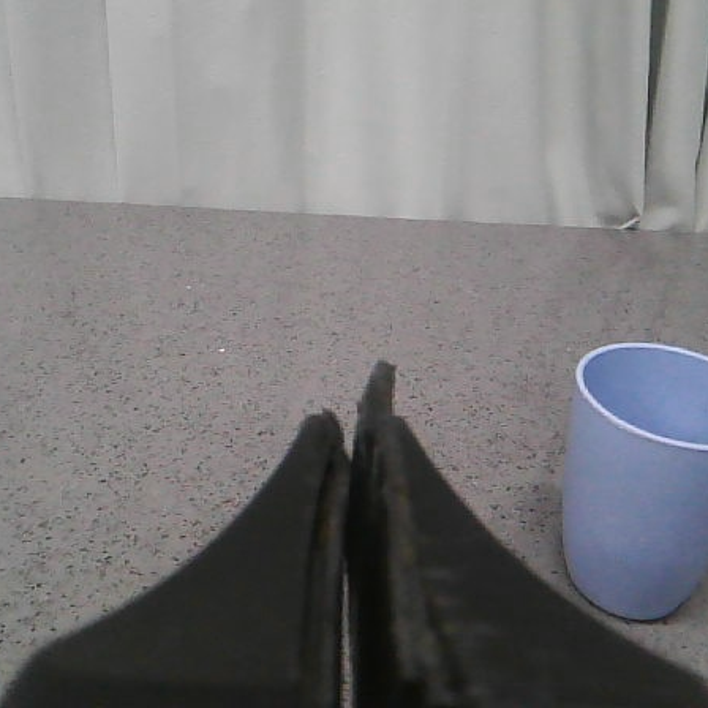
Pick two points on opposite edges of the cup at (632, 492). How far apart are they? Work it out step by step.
True size ≈ 12.1 cm
Edges: (585, 595), (697, 353)
Size in pixels = √((697 − 585)² + (595 − 353)²) = 267 px
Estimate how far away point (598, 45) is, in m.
0.722
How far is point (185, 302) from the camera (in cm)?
59.8
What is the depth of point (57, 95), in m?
0.734
